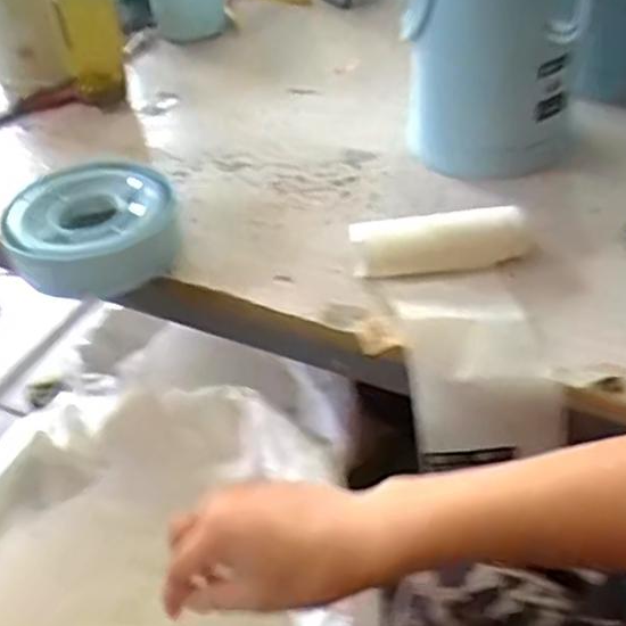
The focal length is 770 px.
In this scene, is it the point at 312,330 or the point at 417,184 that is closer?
the point at 312,330

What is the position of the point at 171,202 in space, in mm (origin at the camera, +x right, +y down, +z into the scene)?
(-129, -101, 700)

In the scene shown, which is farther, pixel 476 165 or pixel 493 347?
pixel 476 165

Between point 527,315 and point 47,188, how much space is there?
43.3cm

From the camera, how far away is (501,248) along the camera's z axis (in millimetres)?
637

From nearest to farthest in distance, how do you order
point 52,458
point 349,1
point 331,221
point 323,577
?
point 323,577 → point 52,458 → point 331,221 → point 349,1

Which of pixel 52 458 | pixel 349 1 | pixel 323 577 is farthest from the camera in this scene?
pixel 349 1

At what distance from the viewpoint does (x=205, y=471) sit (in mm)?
645

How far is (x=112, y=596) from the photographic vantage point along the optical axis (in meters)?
0.609

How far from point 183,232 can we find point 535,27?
0.346m

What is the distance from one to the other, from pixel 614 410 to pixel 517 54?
12.59 inches

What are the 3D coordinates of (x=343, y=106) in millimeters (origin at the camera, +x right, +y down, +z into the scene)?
(33, -229, 867)

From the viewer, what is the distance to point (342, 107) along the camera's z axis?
86.7 cm

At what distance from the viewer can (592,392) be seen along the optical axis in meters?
0.542

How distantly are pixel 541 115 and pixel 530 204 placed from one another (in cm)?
9.0

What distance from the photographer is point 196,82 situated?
100.6 centimetres

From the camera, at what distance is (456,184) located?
0.725 metres

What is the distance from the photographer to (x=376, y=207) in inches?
28.88

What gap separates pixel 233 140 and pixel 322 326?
31.2 centimetres

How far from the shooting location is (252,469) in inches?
24.89

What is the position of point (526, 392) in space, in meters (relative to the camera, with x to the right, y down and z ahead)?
(0.149, 0.056, 0.547)

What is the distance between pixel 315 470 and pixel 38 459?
218mm

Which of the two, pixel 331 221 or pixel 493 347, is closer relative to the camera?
pixel 493 347
